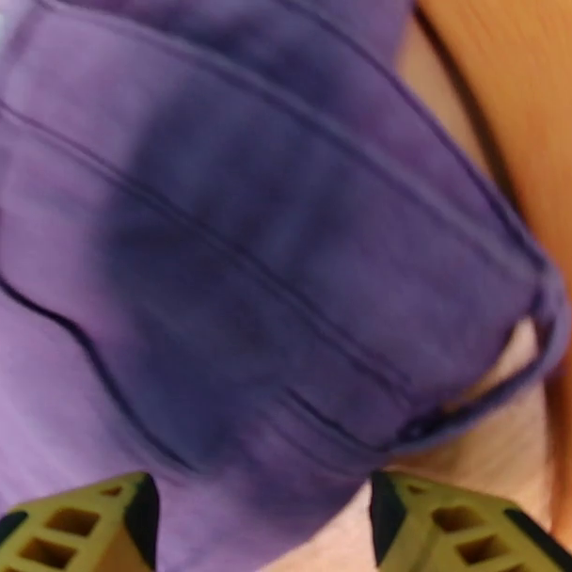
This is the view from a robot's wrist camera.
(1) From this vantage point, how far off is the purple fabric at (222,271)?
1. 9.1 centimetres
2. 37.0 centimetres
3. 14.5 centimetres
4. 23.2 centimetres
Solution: 1.
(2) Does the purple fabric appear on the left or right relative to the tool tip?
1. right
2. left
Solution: 2.
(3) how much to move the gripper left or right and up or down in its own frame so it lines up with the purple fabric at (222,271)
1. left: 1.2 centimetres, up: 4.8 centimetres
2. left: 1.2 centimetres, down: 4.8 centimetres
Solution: 1.
